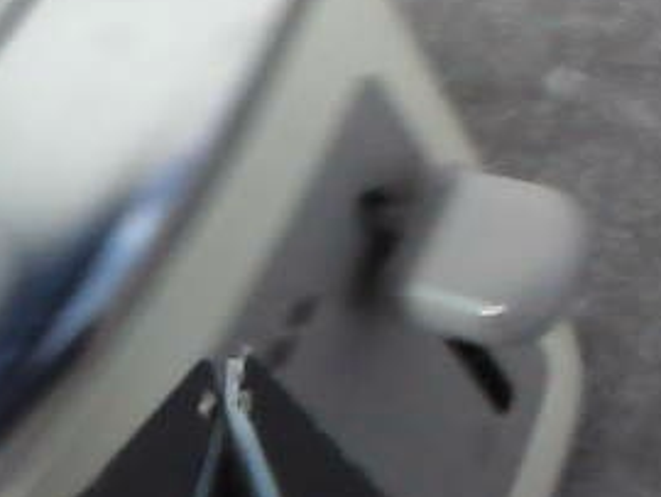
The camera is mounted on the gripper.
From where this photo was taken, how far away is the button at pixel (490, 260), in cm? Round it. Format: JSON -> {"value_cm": 17}
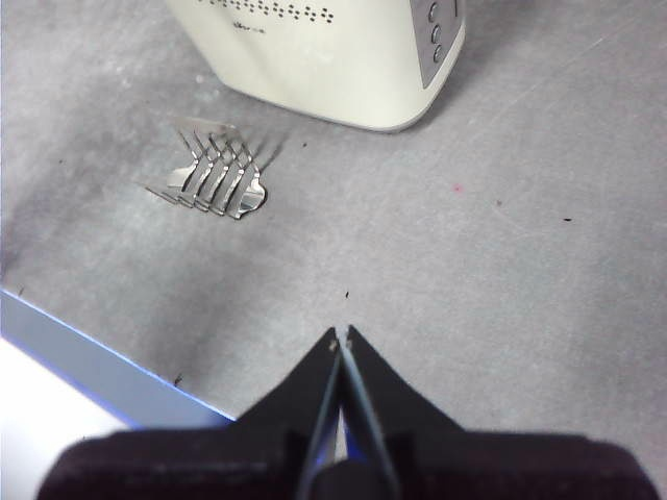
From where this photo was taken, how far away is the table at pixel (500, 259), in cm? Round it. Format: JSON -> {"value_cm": 37}
